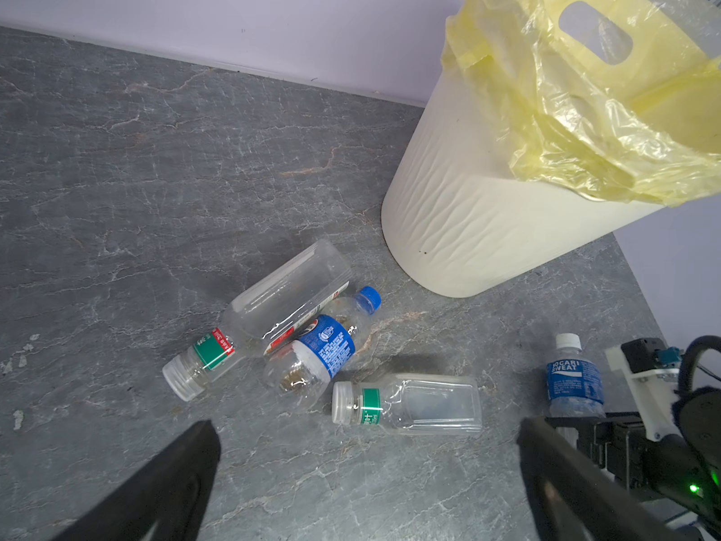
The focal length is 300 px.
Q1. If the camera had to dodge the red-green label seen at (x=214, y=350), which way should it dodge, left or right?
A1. Right.

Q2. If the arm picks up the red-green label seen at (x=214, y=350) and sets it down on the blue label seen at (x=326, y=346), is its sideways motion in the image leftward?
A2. No.

